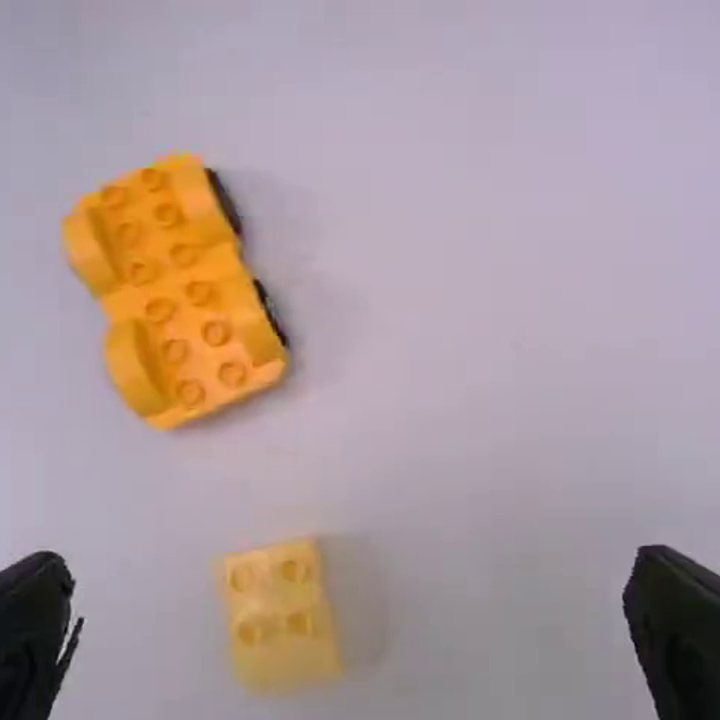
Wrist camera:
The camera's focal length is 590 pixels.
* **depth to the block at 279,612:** 7.4 in
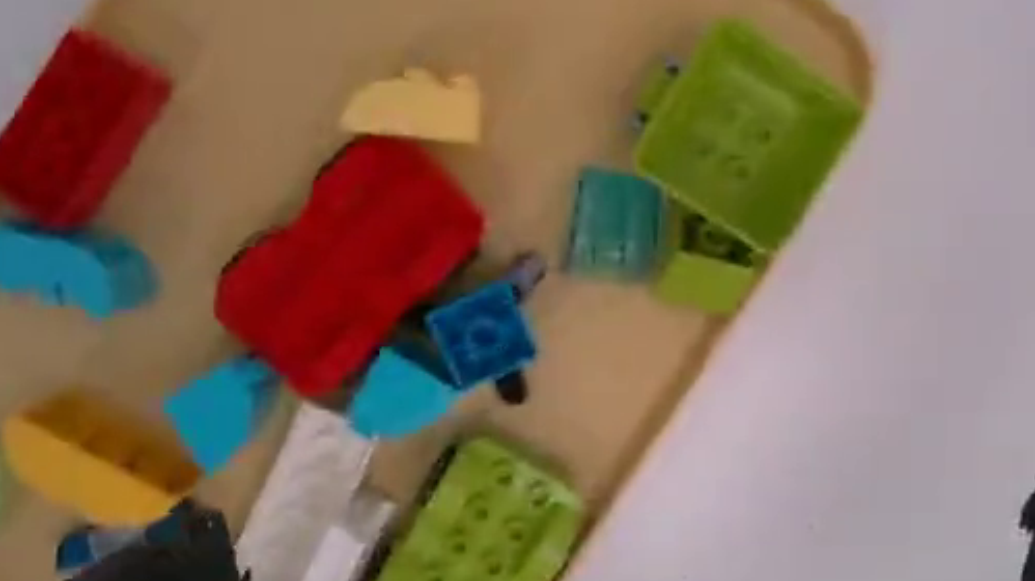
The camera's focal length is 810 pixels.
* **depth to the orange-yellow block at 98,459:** 11.2 in
